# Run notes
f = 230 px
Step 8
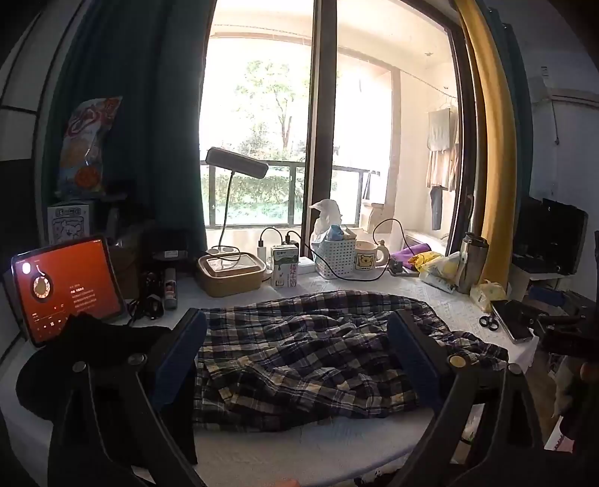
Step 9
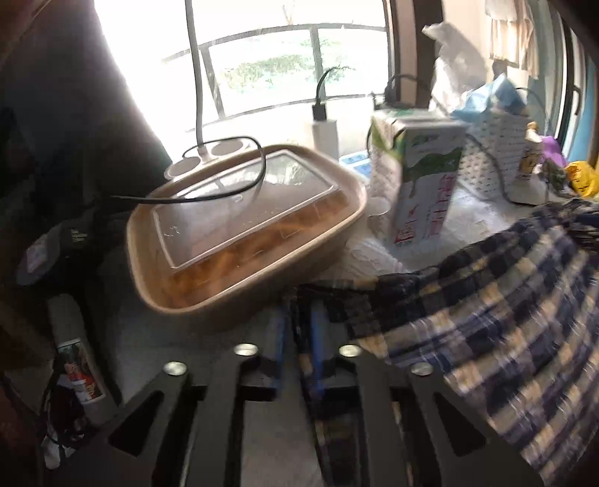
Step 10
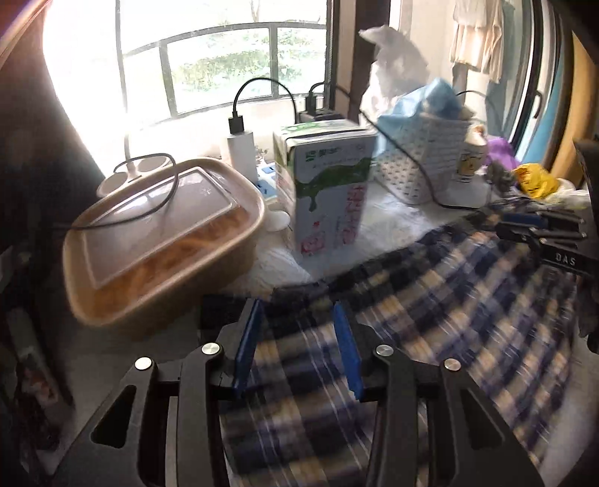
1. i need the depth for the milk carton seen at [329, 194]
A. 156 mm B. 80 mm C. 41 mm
A.
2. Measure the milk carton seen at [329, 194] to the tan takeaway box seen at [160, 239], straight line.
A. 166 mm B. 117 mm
B.
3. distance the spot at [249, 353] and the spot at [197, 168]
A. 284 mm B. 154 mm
B.
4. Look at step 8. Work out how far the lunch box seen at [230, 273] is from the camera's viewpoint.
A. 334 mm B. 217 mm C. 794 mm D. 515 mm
D.
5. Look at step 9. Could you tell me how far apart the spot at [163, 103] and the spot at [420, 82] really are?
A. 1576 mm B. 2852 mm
A.
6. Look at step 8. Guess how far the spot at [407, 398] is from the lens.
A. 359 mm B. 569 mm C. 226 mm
C.
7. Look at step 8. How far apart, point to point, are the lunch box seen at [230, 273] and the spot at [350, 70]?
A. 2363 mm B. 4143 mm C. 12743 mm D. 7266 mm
A.
